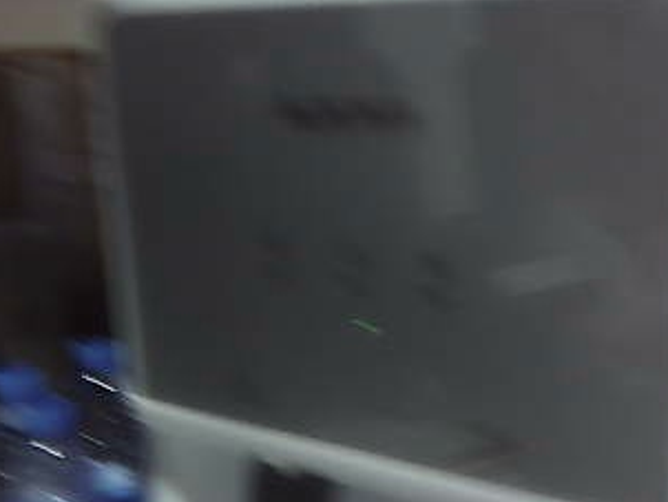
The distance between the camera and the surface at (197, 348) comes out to 0.384 metres.
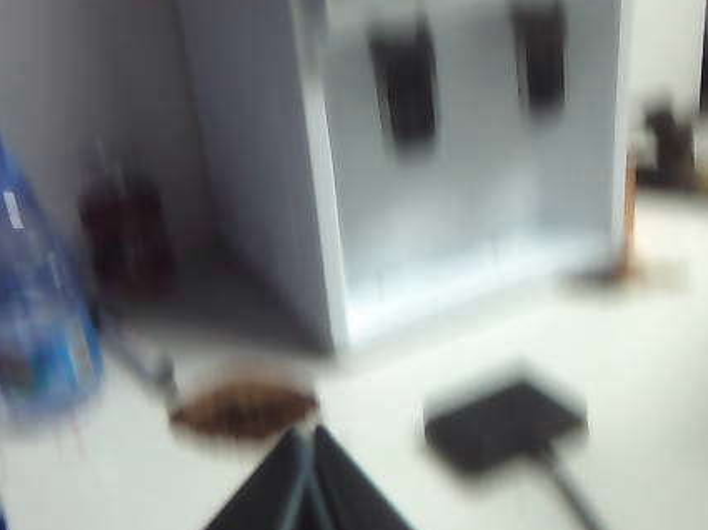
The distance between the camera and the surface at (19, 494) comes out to 0.438 metres.
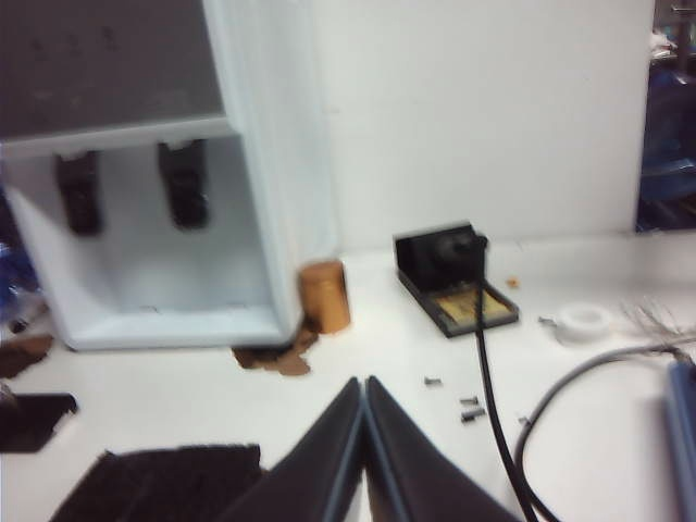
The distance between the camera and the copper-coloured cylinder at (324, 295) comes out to 0.474 metres.
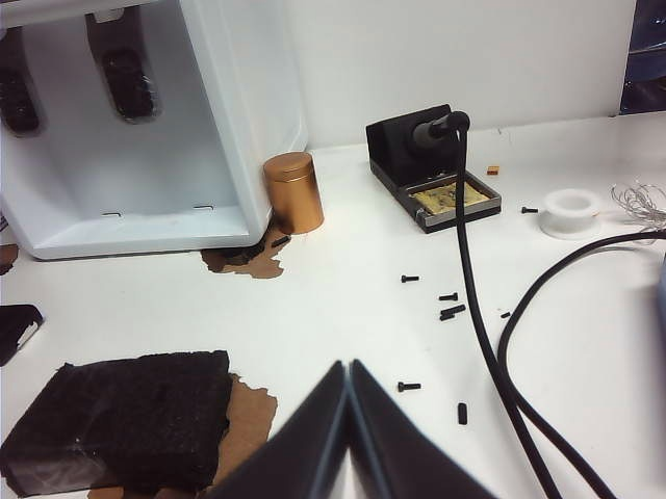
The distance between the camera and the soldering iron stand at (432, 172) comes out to 0.463 metres.
